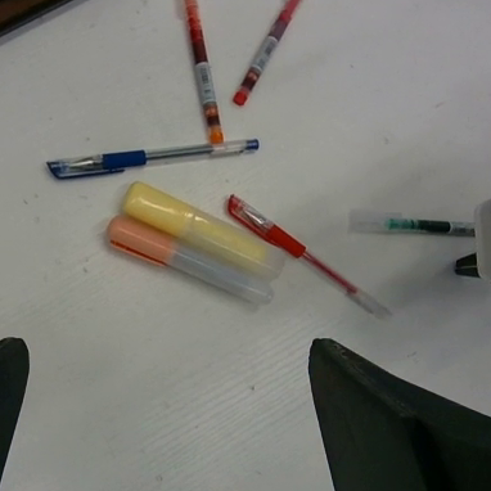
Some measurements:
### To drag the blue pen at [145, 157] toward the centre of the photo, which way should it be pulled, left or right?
right

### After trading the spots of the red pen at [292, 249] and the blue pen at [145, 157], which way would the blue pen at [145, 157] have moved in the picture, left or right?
right

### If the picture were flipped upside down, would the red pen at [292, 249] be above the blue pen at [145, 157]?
yes

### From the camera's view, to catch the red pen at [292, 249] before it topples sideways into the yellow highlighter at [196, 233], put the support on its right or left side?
left

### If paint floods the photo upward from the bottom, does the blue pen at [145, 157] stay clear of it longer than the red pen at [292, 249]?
yes

